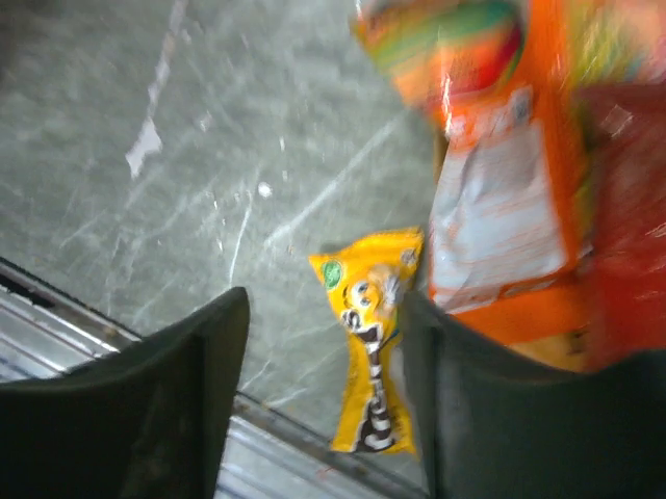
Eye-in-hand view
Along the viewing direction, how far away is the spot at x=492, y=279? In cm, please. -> 17.1 cm.
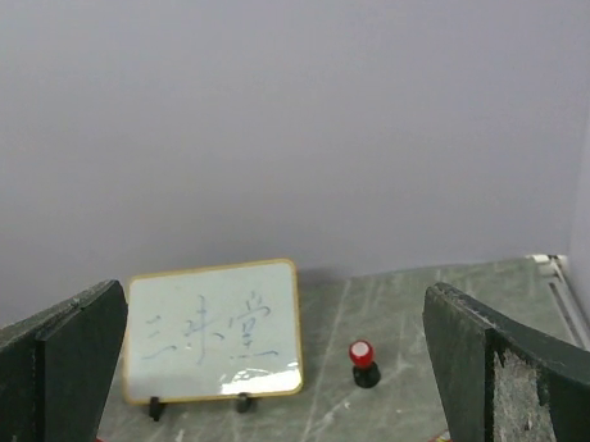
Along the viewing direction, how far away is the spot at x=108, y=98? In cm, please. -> 72.5 cm.
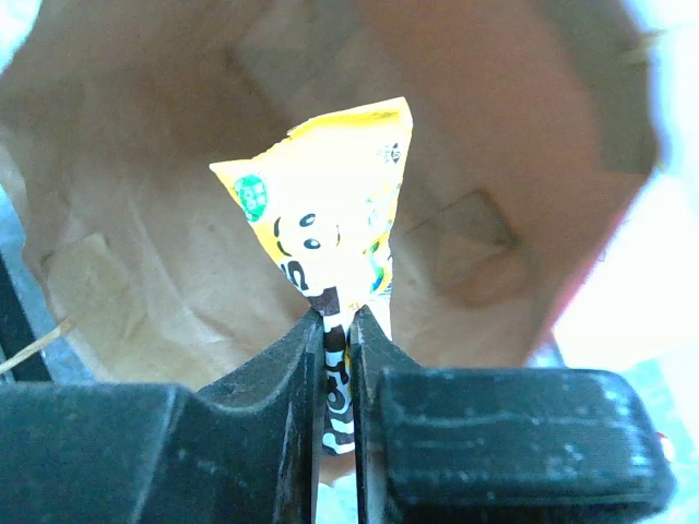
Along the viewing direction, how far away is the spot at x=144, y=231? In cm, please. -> 31.8 cm.
